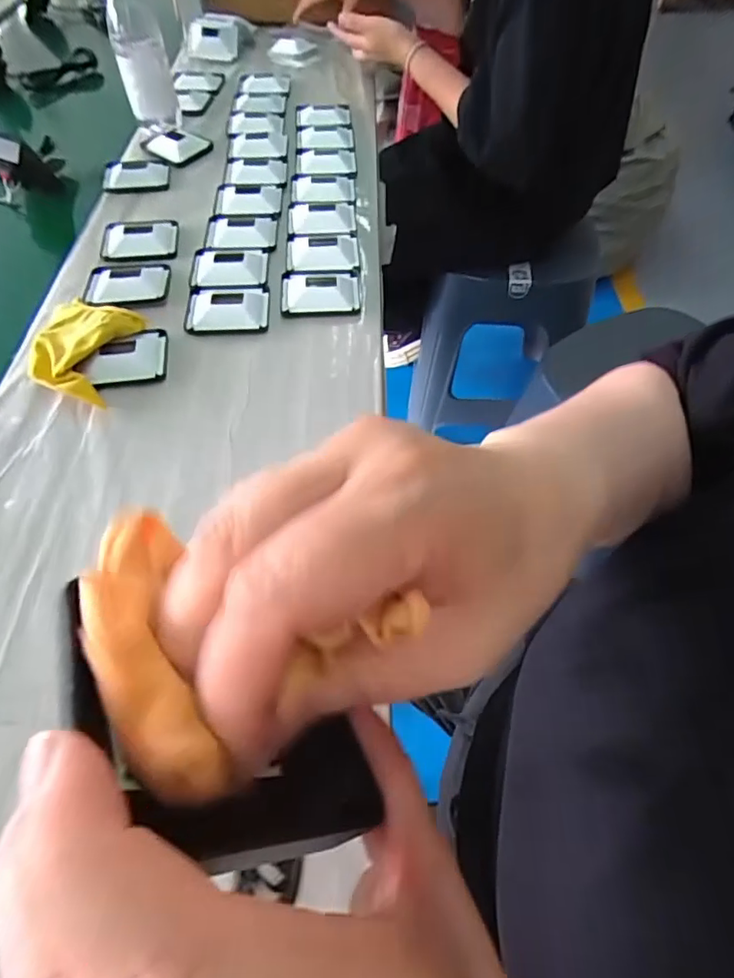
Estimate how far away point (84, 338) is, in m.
0.45
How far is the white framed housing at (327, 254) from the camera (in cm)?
56.6
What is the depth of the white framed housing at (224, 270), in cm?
54.6
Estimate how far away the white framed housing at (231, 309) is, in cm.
51.2
